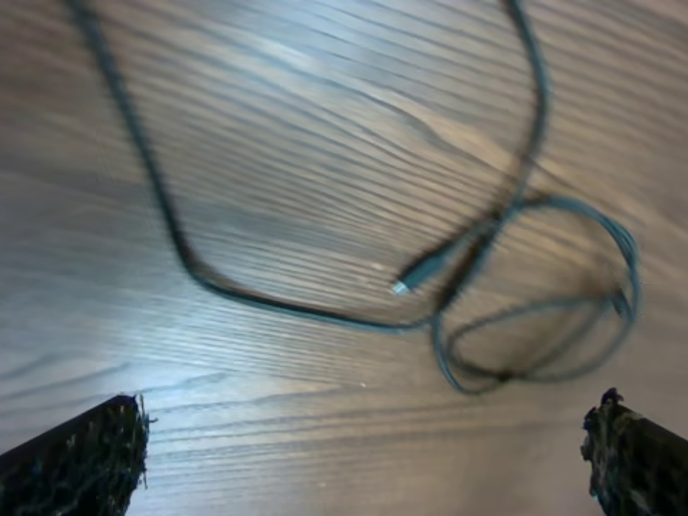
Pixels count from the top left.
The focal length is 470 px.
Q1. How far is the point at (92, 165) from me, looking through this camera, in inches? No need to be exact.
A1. around 8 inches

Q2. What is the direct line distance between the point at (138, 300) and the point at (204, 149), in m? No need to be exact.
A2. around 0.08 metres

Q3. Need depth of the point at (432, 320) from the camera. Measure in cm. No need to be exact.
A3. around 28 centimetres

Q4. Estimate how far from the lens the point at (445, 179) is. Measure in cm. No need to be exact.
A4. around 24 centimetres

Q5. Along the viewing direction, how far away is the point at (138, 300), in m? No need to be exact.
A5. around 0.22 metres

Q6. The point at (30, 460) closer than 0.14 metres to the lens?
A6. yes

